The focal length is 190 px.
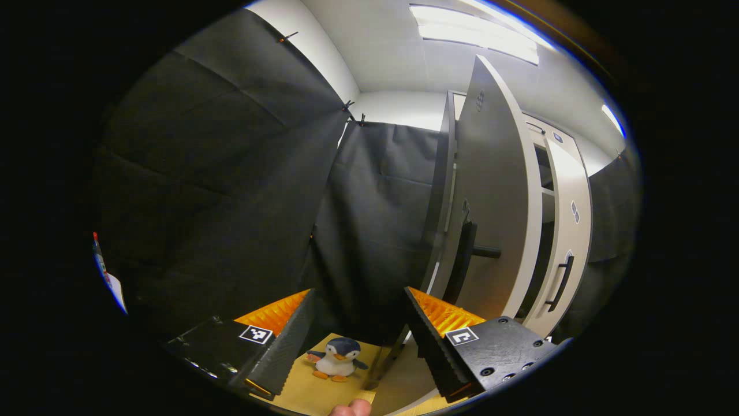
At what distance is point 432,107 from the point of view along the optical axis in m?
1.564

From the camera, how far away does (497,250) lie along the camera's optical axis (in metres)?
0.136

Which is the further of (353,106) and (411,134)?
(353,106)

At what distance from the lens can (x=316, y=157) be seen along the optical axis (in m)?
0.796

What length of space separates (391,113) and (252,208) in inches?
66.88

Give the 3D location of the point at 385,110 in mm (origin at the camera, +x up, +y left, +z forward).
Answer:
(1186, -185, 1662)

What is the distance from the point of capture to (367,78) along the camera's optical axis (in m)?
1.581

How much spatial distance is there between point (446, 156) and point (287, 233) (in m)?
0.639

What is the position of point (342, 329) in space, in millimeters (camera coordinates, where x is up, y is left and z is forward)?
(-710, 136, 785)

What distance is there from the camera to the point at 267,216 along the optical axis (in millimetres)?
584

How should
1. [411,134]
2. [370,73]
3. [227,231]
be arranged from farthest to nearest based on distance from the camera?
[370,73] → [411,134] → [227,231]

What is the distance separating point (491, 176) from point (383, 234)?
0.702m

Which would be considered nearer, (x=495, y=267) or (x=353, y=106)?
(x=495, y=267)

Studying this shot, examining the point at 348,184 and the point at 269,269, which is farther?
the point at 348,184

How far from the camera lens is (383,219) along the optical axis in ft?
2.880

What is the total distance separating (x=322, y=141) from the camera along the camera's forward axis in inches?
32.06

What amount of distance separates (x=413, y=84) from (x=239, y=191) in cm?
207.0

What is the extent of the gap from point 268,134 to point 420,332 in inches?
27.06

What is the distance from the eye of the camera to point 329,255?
833 millimetres

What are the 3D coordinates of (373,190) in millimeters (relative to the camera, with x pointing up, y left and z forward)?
(113, -25, 922)

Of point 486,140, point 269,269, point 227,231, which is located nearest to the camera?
point 486,140

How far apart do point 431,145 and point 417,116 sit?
88.8 cm

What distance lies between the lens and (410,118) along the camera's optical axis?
62.24 inches
